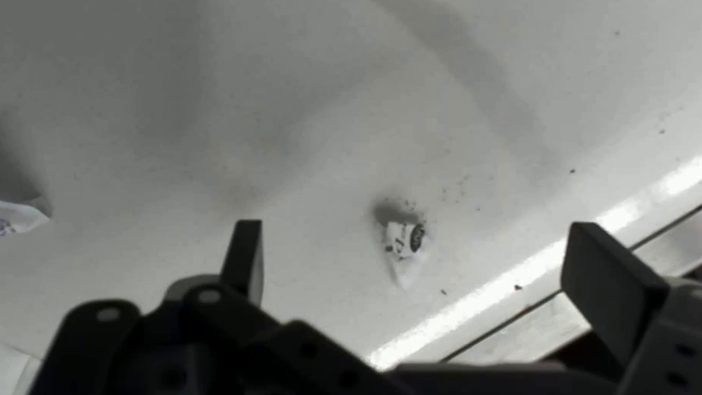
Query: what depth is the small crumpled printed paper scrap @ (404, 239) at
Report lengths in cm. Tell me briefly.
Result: Close to 18.5 cm.
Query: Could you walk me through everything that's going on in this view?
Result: A black two-fingered gripper reaches in from the bottom of the frame, its fingers open over a pale, slightly dirty surface. Between the fingers lies a small white crumpled piece with dark printing, surrounded by dark specks, and another white piece with printing is partly visible at the left edge. A bright strip of light and a dark seam run diagonally across the lower right.
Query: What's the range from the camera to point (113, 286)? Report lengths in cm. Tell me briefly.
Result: 17.6 cm from the camera.
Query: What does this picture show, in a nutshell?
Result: It shows an open black gripper above a grubby pale surface with a small crumpled white scrap bearing dark print on it.
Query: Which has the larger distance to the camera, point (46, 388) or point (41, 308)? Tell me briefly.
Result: Point (41, 308), I'd say.
